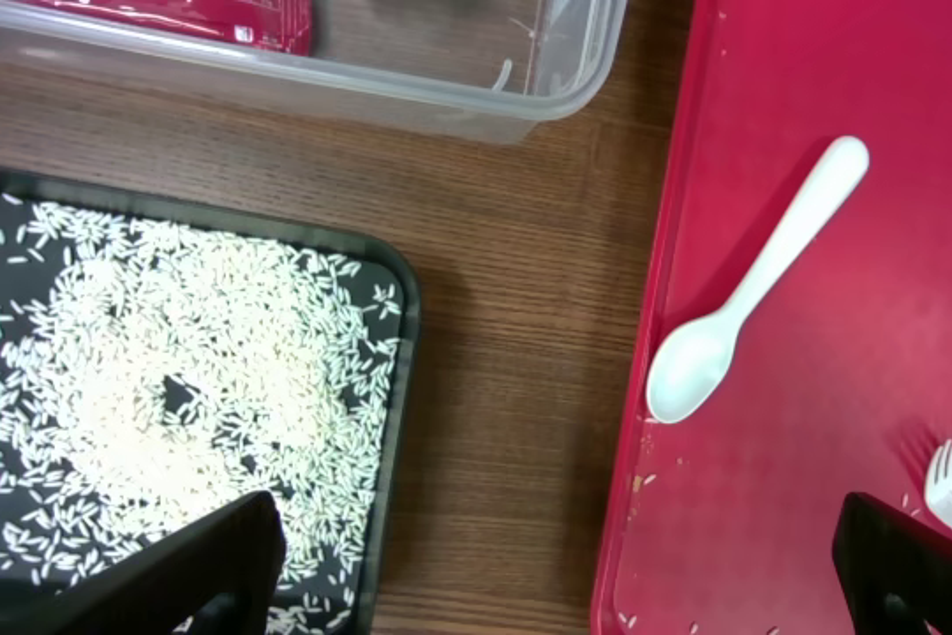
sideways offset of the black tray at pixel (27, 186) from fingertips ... left: 0.198 m
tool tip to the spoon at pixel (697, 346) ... 0.177 m
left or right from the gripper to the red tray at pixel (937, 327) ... right
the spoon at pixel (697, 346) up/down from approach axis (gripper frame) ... down: 0.053 m
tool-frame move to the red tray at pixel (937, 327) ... right: 0.191 m, down: 0.059 m, forward: 0.188 m
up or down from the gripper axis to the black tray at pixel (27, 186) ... up
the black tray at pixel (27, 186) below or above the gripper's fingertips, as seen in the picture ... above
